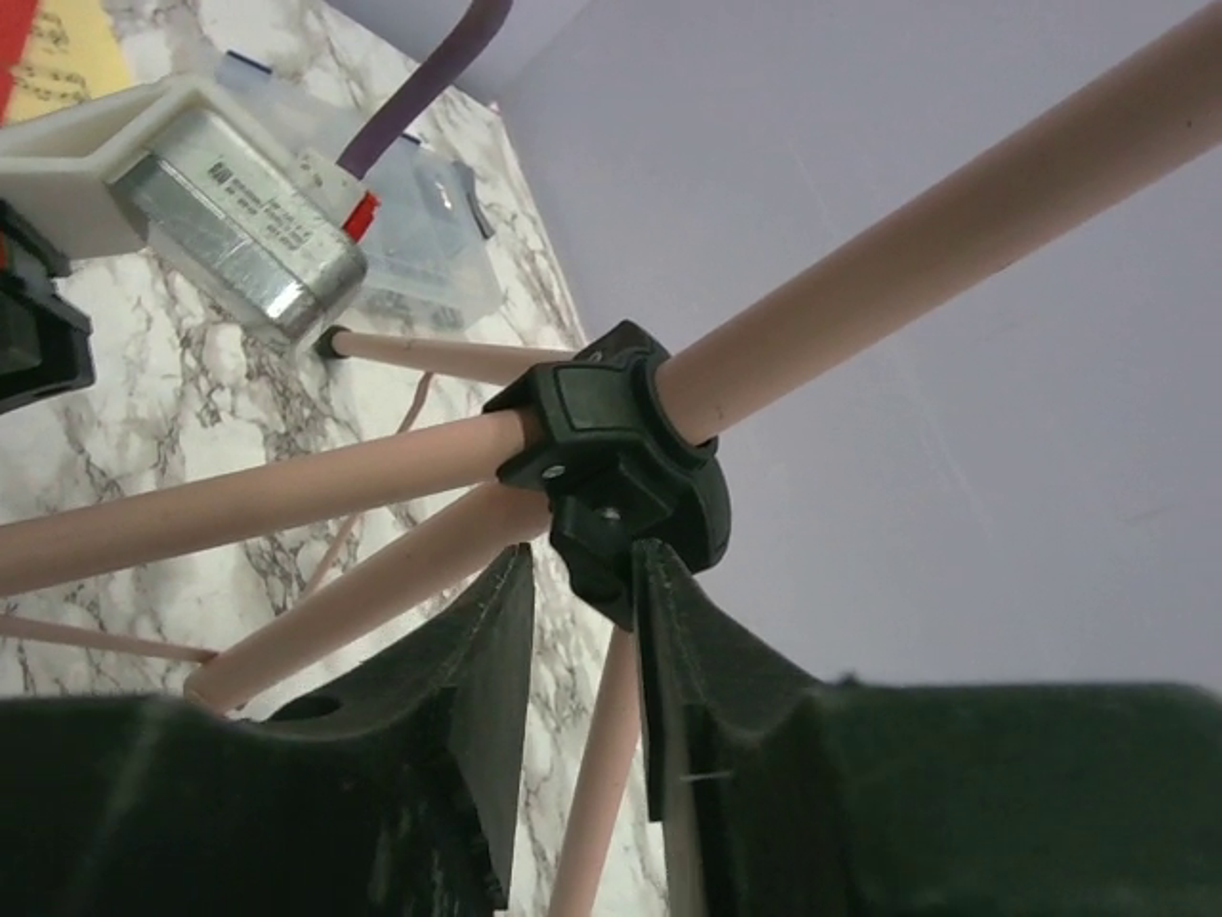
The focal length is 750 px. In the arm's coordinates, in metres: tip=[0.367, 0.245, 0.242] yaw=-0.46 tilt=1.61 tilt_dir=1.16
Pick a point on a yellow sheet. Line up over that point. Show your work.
Yellow sheet: at (73, 62)
Where the gripper would land: (587, 562)
Gap right in the image ≈ -0.171 m
Gap up in the image ≈ 0.336 m
Image right, in the arm's axes = (cos(yaw), sin(yaw)) = (cos(-0.46), sin(-0.46)) = (0.896, -0.444)
Image up, in the arm's axes = (-sin(yaw), cos(yaw)) = (0.444, 0.896)
Move = gap right · image right + gap up · image up = -0.171 · (0.896, -0.444) + 0.336 · (0.444, 0.896) = (-0.004, 0.377) m
Goal = tip + move = (0.367, 0.245) + (-0.004, 0.377) = (0.363, 0.622) m
Distance to move = √((-0.004)² + 0.377²) = 0.377 m
Lined up before the move (within 0.02 m)? 0.377 ≥ 0.02, so no
